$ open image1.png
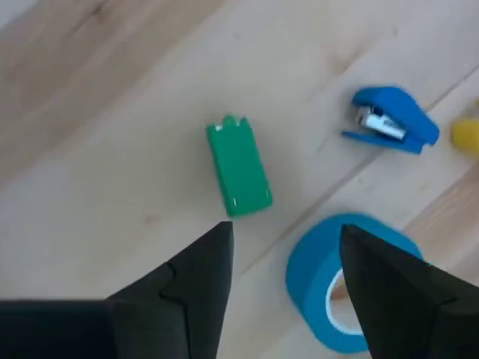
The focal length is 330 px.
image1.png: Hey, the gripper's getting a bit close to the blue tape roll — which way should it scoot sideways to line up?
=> right
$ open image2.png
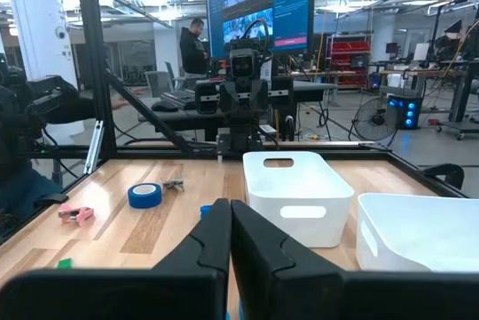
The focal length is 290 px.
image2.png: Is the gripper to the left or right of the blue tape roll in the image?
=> right
